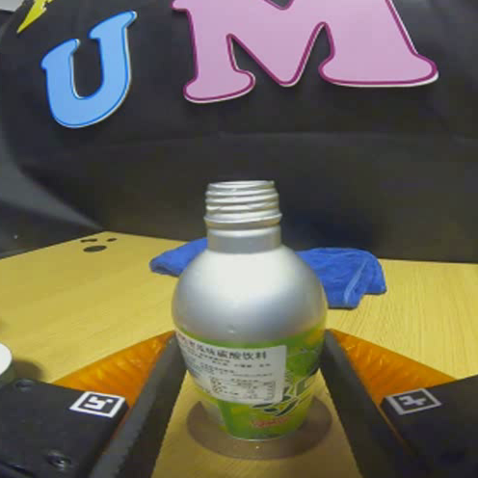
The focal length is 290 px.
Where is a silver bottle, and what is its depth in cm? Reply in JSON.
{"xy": [251, 296], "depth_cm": 10.4}
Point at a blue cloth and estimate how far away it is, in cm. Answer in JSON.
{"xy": [349, 267], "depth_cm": 35.9}
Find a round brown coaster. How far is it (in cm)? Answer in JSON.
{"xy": [280, 448], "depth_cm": 12.7}
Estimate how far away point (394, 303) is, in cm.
29.6
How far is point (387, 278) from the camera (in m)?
0.359
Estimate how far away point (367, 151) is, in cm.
35.4
